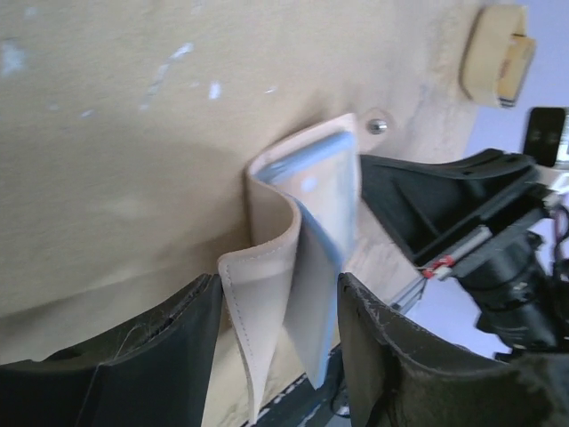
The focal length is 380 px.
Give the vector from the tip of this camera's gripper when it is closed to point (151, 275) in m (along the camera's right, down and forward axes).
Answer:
(-0.053, -0.001, 0.012)

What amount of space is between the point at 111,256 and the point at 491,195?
0.222 meters

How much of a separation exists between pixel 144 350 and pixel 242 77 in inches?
4.86

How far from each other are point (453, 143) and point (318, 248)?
0.498 meters

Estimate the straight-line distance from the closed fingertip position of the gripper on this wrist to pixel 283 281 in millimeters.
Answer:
7

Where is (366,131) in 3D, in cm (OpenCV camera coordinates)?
(5.8, -5.8, 26.7)

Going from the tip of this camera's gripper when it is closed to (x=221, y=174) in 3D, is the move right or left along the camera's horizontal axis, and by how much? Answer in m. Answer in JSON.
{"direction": "left", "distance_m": 0.026}

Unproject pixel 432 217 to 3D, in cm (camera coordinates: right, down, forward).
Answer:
(9.9, 0.3, 25.1)

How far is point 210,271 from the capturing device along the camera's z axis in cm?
19.2

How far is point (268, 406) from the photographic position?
31.5 centimetres

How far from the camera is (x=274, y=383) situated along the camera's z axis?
1.017ft

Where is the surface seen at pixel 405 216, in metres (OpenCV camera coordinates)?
(0.081, 0.002, 0.253)

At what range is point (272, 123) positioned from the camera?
19.2 centimetres

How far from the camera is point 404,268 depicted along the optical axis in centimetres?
57.0

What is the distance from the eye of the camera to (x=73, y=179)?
120mm

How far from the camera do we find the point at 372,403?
7.9 cm

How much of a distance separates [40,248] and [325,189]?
14.2 centimetres

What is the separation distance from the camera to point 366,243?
38.3 cm

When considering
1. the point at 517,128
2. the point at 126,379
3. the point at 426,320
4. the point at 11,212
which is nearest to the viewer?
the point at 126,379

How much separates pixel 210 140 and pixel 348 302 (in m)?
0.090

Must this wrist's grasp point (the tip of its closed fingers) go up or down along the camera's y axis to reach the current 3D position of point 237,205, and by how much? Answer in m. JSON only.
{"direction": "up", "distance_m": 0.030}

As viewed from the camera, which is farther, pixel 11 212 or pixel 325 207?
pixel 325 207

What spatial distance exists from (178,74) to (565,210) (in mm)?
245

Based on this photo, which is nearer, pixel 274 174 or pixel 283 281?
pixel 283 281

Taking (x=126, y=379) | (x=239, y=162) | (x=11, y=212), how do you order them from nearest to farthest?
1. (x=126, y=379)
2. (x=11, y=212)
3. (x=239, y=162)

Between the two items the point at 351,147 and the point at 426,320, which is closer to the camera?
the point at 351,147

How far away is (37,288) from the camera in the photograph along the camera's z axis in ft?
0.402
